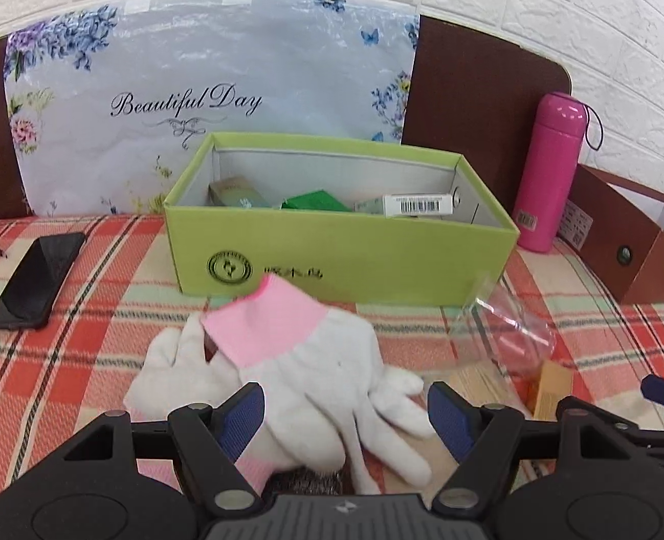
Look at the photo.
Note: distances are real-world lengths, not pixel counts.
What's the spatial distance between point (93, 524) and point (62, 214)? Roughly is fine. roughly 497 millimetres
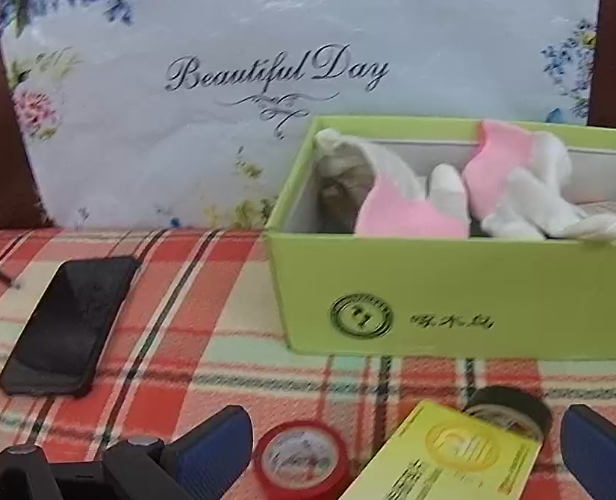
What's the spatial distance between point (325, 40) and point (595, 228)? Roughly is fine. roughly 237 millimetres
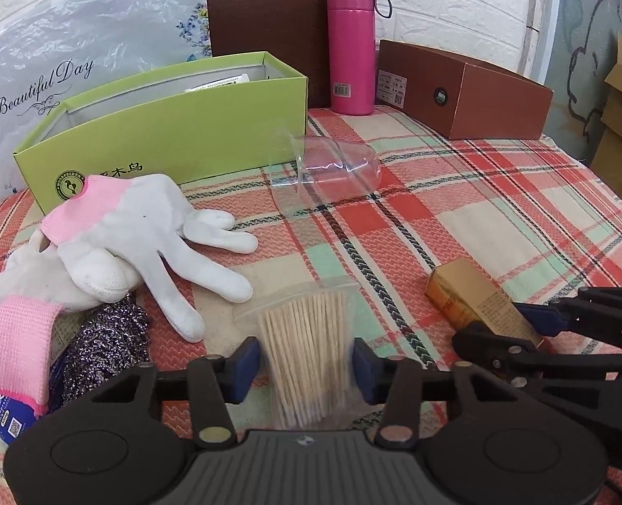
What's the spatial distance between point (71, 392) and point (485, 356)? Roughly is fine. roughly 211 millimetres
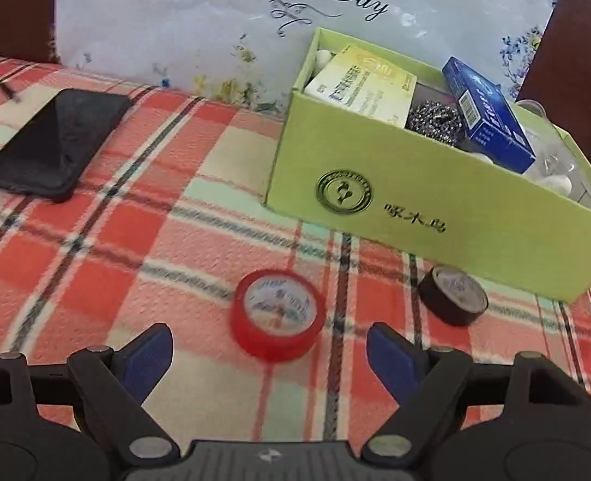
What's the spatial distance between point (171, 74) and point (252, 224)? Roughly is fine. roughly 219 millimetres
